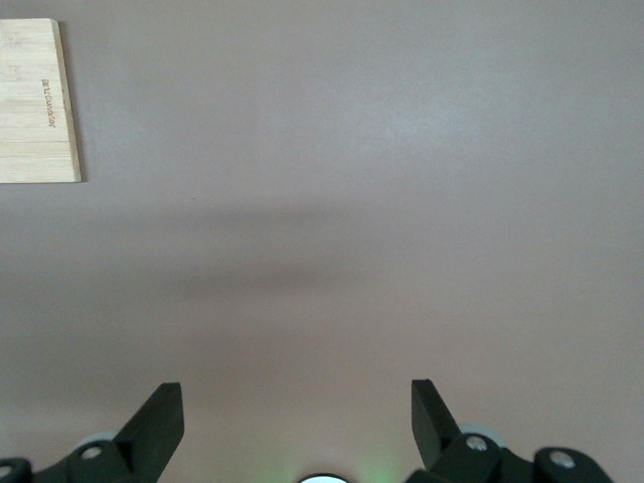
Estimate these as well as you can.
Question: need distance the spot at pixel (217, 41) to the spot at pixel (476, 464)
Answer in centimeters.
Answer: Around 61.3 centimeters.

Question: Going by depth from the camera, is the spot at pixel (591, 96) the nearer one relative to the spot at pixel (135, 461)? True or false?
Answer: False.

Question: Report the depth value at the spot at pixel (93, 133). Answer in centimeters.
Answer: Around 60.4 centimeters.

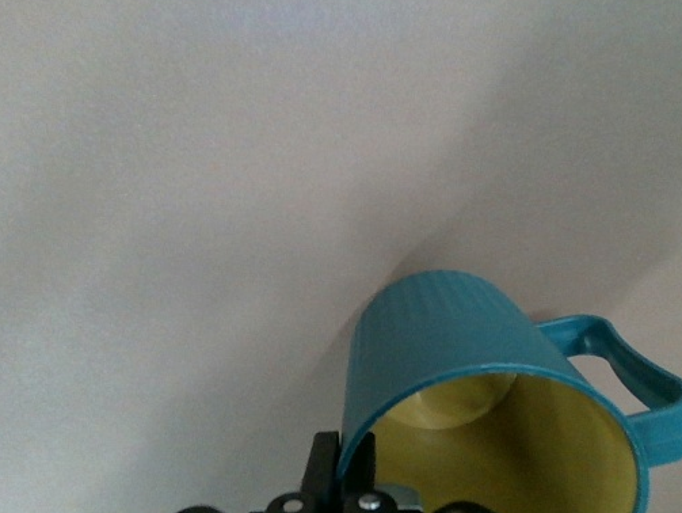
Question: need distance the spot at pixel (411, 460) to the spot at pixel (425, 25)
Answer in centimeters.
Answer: Around 16.6 centimeters.

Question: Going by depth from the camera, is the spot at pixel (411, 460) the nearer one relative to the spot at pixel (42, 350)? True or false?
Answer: True.

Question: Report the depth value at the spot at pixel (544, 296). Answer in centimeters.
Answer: Around 23.0 centimeters.

